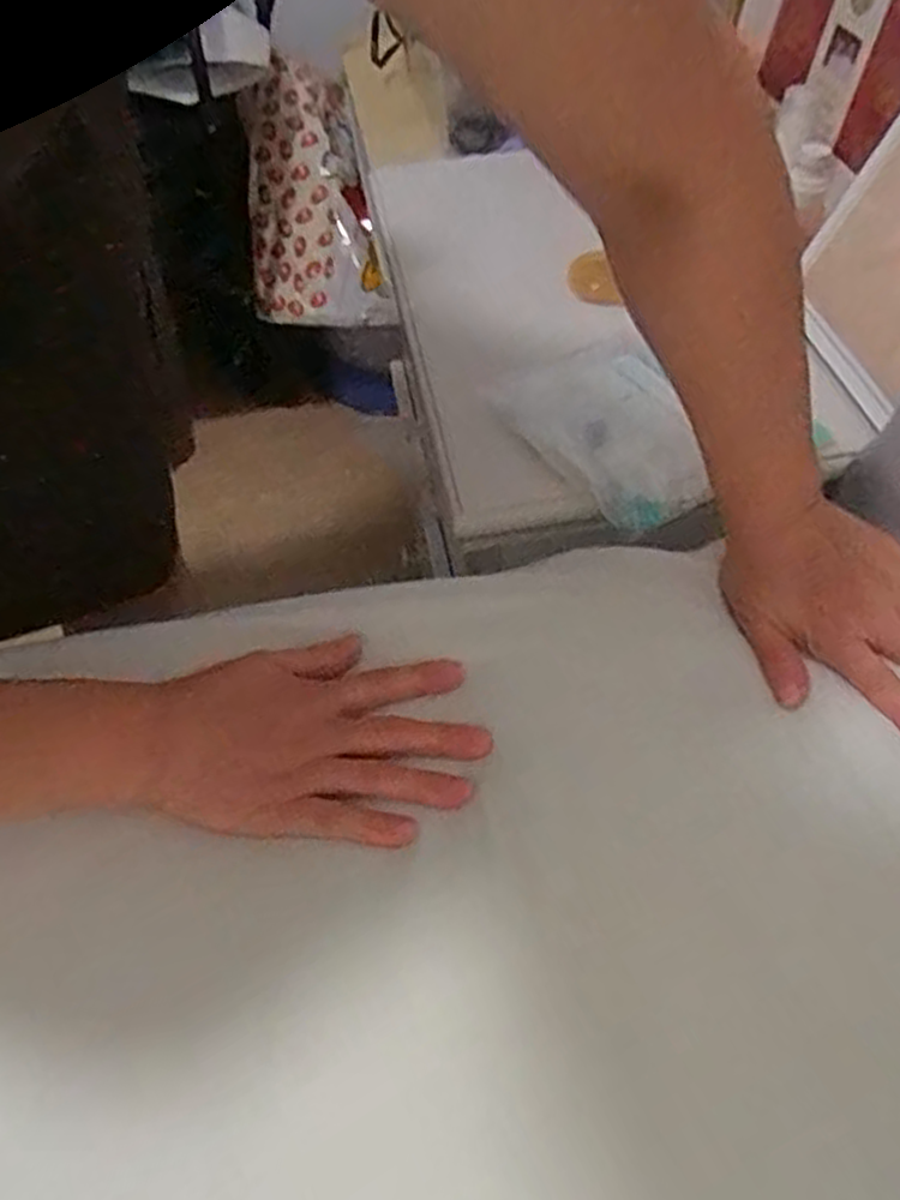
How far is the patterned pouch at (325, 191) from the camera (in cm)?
116.9
